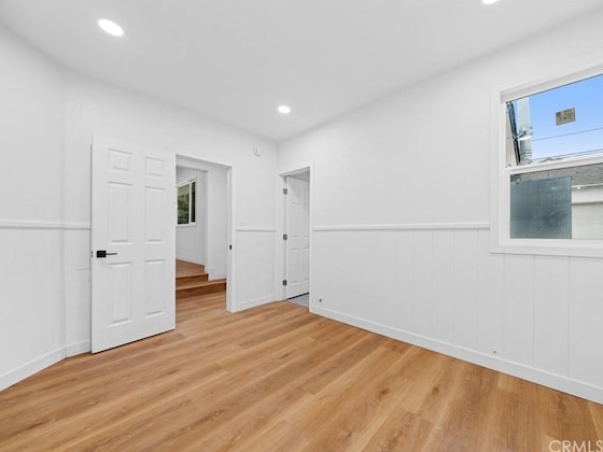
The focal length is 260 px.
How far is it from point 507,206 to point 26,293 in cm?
384

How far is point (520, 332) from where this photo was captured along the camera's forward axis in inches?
75.2

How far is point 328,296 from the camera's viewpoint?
343 cm

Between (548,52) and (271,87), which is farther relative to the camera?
(271,87)

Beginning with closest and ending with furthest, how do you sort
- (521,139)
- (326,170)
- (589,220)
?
1. (589,220)
2. (521,139)
3. (326,170)

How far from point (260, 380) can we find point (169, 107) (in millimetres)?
3047

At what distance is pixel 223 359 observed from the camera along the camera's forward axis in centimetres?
234

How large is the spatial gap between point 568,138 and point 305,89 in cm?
228

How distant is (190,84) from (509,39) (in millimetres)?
2844

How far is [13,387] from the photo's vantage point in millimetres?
1998

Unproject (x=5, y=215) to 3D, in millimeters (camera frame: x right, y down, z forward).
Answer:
(-2140, -75, 2067)

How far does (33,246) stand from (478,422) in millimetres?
3385

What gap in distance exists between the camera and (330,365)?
7.20ft

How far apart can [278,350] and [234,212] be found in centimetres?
197

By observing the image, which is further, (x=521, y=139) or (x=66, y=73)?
(x=66, y=73)

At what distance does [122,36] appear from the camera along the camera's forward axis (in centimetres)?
211

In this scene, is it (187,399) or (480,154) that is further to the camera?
(480,154)

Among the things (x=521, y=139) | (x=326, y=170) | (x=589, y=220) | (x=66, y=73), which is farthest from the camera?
(x=326, y=170)

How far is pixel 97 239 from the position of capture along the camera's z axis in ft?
8.51

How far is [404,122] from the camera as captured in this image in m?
2.67

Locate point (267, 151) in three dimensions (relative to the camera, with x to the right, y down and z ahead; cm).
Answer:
(-51, -117, 415)

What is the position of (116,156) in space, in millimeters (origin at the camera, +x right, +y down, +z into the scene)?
(-1805, -686, 2728)

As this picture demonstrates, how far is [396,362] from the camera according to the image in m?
2.21
